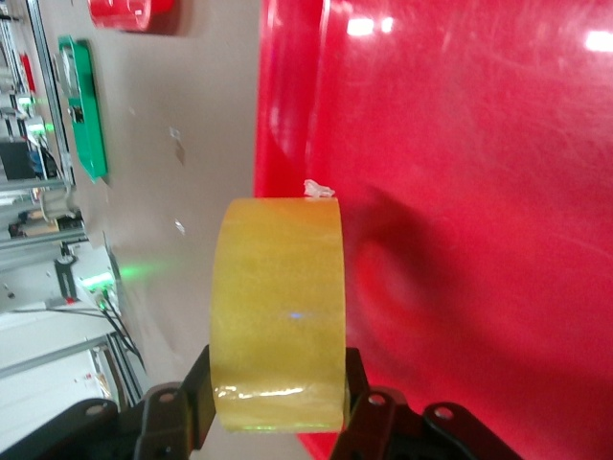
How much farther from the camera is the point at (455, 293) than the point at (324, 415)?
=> approx. 5.3 centimetres
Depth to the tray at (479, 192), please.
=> approx. 16.0 centimetres
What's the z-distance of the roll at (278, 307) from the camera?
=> approx. 12.3 centimetres
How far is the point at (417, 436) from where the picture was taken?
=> approx. 10.5 centimetres
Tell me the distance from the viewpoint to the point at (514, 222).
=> approx. 15.0 centimetres
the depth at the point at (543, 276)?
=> approx. 14.5 centimetres
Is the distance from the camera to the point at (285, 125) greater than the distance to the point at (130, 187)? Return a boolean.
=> false
